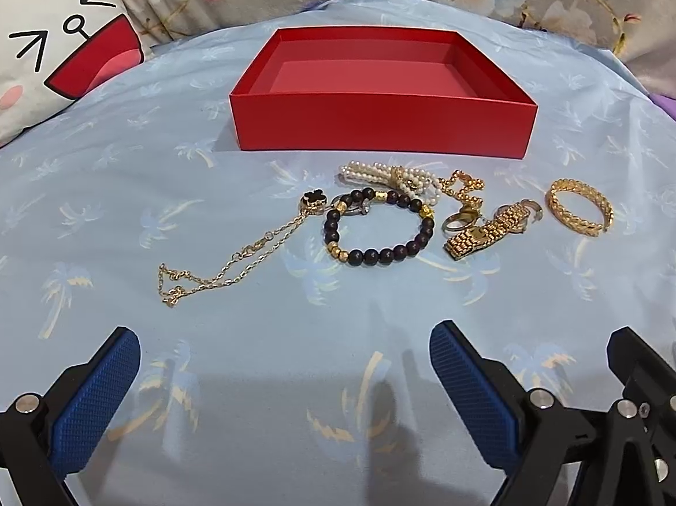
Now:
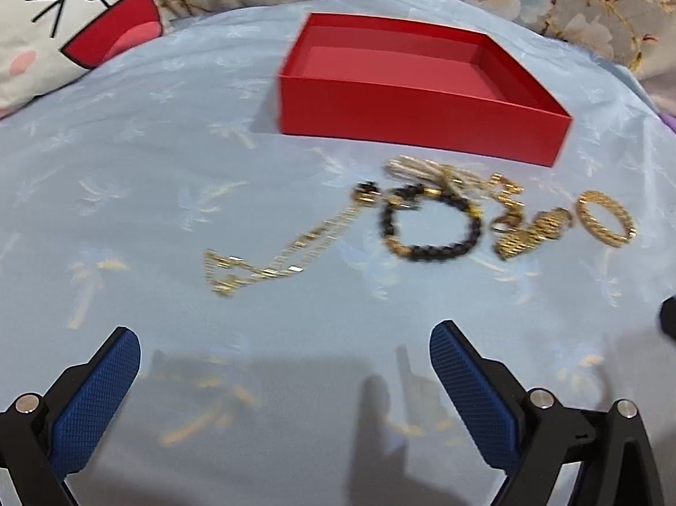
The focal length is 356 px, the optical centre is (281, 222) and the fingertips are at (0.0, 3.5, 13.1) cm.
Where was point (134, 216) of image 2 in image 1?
[102, 237]
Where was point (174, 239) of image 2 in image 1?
[133, 256]
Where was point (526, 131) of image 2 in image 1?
[491, 125]
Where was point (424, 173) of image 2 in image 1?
[375, 178]
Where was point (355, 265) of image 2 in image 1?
[295, 272]
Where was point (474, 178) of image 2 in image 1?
[428, 178]
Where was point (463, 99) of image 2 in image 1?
[423, 99]
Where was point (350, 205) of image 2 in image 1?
[298, 214]
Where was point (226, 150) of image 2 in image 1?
[188, 170]
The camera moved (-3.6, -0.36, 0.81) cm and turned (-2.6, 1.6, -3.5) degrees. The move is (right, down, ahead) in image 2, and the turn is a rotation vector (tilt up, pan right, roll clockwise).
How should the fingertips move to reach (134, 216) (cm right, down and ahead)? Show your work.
Same point in image 1: (102, 237)
Lens distortion: too large to triangulate
Estimated depth ~ 20.8 cm
Right of the camera ~ -9.2 cm
Down from the camera ~ -0.4 cm
From the fingertips = (right, down, depth) - fingertips = (-9.2, -0.4, 20.8) - (0.0, 3.5, 13.1) = (-9.2, -3.9, 7.7) cm
Between the fingers? no
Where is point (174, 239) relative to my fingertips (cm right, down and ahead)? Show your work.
Same point in image 1: (133, 256)
Lens distortion: too large to triangulate
Estimated depth ~ 19.3 cm
Right of the camera ~ -6.0 cm
Down from the camera ~ 0.9 cm
From the fingertips = (right, down, depth) - fingertips = (-6.0, 0.9, 19.3) - (0.0, 3.5, 13.1) = (-6.0, -2.6, 6.2) cm
Between the fingers? no
